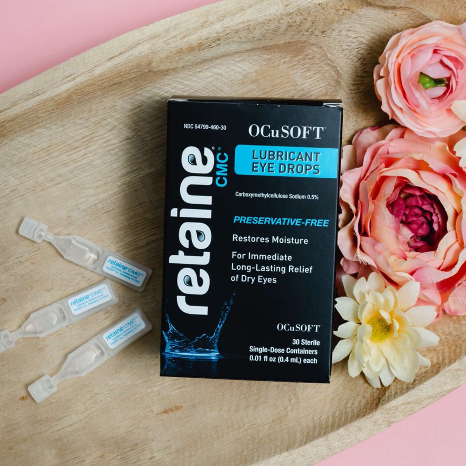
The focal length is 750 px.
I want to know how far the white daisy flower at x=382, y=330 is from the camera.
29.6 cm
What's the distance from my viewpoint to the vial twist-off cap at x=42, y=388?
31.3 cm
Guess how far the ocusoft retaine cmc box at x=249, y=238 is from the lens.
28.6 cm
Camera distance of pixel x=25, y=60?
33.9 cm
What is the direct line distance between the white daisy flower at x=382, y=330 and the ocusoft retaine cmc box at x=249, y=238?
6.4 cm
